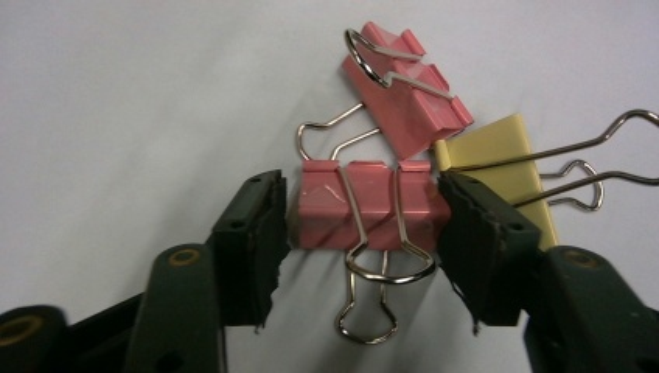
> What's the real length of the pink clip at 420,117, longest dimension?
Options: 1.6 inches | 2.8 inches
1.6 inches
